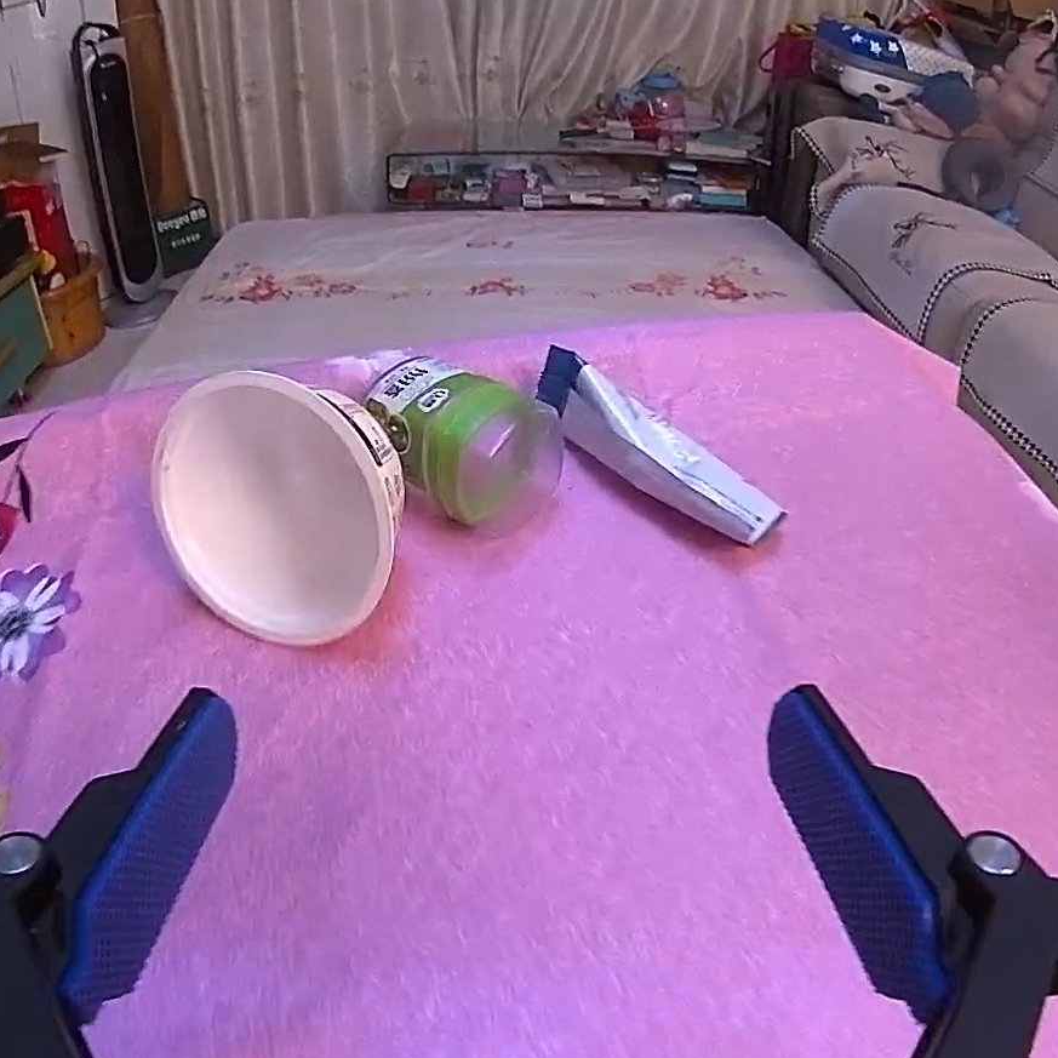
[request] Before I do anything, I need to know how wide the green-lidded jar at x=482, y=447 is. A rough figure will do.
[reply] Close to 51 mm.
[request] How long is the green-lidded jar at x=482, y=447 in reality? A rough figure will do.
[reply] close to 82 mm
